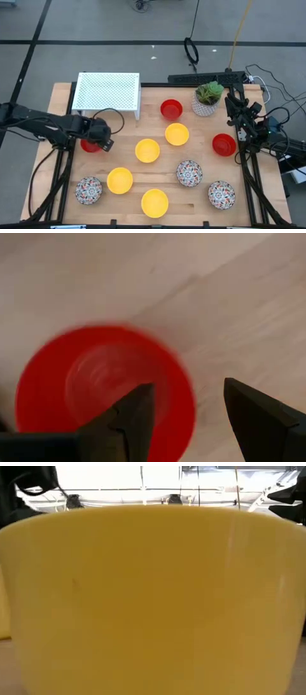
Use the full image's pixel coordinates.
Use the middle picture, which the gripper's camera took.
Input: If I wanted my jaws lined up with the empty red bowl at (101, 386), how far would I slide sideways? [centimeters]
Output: left: 6.5
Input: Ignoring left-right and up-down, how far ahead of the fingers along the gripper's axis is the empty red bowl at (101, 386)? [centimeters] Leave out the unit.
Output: 5.0
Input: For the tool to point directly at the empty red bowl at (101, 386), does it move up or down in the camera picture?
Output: down
